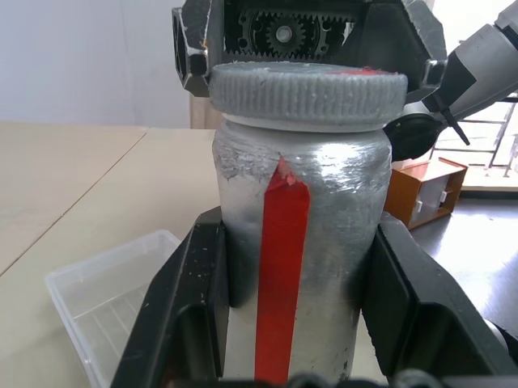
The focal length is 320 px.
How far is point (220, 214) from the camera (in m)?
0.083
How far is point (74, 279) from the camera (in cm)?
24.9
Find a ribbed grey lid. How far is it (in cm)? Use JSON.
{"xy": [317, 93], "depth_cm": 5.7}
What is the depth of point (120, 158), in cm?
49.8
